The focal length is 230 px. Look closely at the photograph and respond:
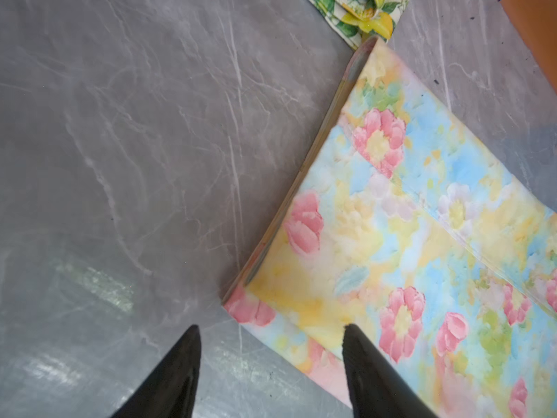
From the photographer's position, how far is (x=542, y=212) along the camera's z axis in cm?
23.1

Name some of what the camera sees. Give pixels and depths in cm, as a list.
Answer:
- pastel skirt (436, 235): 19.0 cm
- table (93, 163): 11.4 cm

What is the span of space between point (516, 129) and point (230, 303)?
34.2 centimetres

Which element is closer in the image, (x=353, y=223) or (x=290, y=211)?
(x=290, y=211)

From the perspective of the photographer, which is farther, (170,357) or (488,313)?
(488,313)

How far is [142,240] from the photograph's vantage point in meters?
0.121

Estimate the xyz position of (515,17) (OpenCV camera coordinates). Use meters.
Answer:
(0.296, -0.223, 0.294)

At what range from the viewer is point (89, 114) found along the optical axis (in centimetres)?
11.5

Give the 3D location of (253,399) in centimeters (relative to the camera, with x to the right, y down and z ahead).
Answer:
(-1.5, 10.5, 14.0)

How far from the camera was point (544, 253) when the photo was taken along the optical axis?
243 mm

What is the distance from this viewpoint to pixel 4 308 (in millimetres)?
100

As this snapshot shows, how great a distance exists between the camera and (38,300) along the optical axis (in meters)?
0.104

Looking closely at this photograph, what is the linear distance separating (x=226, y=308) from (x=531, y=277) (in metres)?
0.302

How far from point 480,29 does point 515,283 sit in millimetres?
242

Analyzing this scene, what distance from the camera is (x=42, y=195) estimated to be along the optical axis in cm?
10.7

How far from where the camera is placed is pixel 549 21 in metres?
0.284

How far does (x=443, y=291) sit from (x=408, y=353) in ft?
0.182

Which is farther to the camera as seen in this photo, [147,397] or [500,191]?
[500,191]
